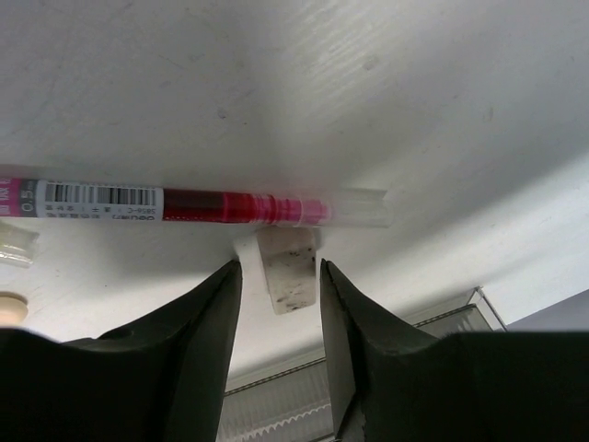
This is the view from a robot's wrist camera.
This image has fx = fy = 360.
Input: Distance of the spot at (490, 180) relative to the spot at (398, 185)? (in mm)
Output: 47 mm.
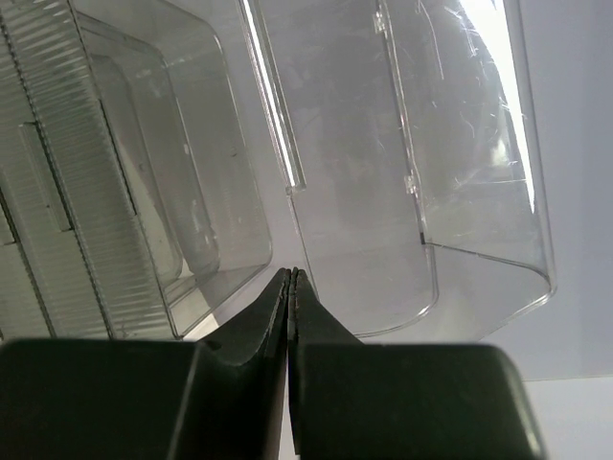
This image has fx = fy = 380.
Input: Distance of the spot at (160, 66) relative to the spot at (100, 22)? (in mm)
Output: 85 mm.
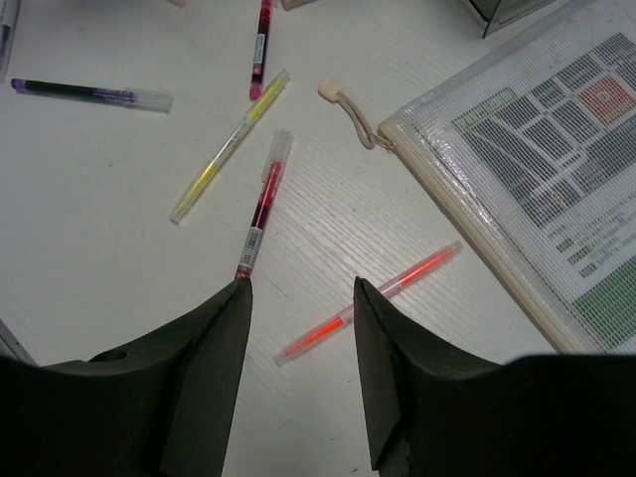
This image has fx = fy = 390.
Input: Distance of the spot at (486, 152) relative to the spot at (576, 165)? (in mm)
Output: 67 mm.
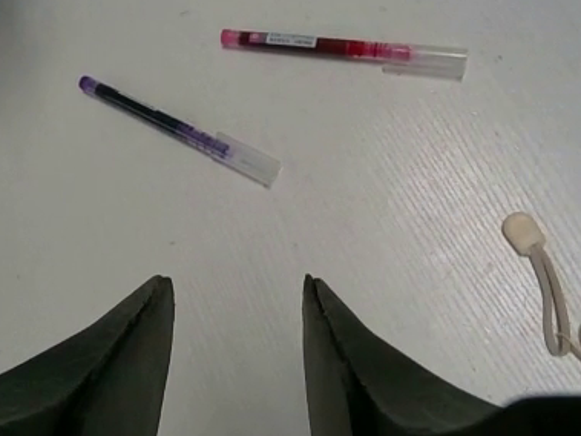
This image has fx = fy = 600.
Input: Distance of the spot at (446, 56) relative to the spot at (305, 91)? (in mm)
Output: 79 mm.
